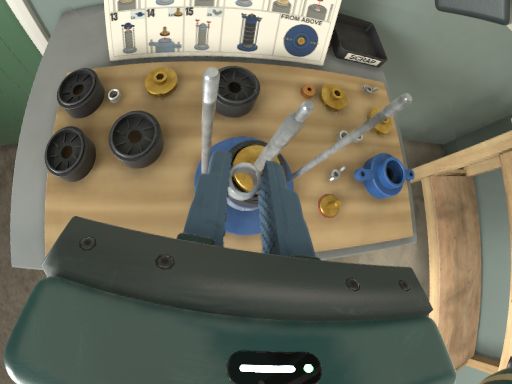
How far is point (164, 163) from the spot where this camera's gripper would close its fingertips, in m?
0.256

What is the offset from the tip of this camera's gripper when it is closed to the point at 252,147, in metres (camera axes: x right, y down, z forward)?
(0.002, -0.039, 0.143)

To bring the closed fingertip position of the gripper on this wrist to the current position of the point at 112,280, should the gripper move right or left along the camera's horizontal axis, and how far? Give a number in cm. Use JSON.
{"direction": "left", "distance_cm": 2.5}

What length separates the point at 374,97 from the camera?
0.479 metres

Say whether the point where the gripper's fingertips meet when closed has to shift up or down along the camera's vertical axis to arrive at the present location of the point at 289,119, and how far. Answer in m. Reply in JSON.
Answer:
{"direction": "up", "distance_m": 0.036}

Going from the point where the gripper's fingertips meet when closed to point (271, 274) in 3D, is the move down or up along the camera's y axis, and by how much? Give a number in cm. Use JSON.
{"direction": "down", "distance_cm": 3.3}

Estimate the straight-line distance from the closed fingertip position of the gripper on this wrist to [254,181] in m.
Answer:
0.009

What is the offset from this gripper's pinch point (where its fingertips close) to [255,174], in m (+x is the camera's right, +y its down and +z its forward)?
(0.006, 0.003, -0.004)

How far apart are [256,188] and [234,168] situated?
1.7 cm

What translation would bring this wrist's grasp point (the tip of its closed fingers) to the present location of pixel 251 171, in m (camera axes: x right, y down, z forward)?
(0.004, 0.001, -0.001)

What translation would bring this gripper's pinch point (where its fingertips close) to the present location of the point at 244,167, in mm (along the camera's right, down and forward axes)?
(0, -1, -4)

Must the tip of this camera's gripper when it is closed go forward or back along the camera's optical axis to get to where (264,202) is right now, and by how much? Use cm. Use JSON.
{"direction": "back", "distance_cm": 2.5}

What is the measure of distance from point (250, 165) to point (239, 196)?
0.062ft

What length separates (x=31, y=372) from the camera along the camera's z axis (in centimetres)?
2.5

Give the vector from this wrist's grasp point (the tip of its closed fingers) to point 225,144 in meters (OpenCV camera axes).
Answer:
(-0.039, -0.059, 0.230)

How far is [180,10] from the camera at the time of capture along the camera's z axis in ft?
1.141

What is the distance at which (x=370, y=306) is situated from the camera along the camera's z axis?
0.197ft

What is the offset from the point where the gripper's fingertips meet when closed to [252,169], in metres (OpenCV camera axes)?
(0.004, 0.000, -0.005)

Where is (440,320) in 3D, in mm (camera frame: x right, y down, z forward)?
(1041, 725, 1065)

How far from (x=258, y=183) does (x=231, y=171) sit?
0.055 ft
